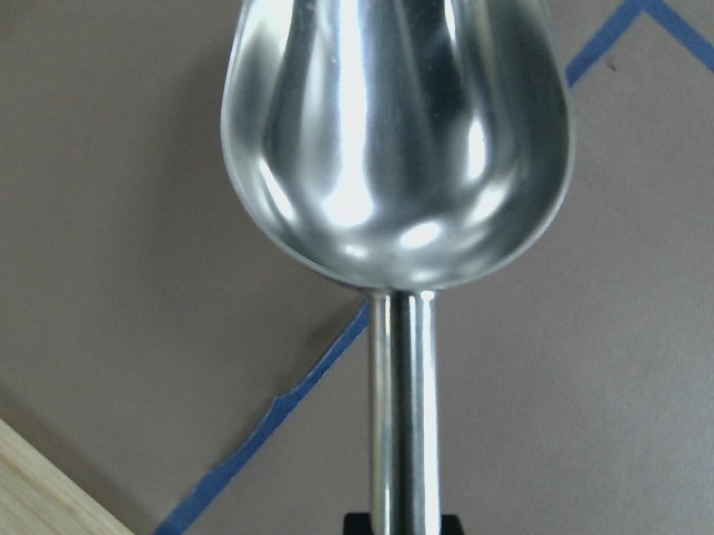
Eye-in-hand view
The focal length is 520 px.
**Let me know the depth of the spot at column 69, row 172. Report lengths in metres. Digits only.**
0.231

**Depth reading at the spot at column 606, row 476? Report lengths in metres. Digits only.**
0.244

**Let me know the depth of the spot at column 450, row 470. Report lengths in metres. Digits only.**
0.238

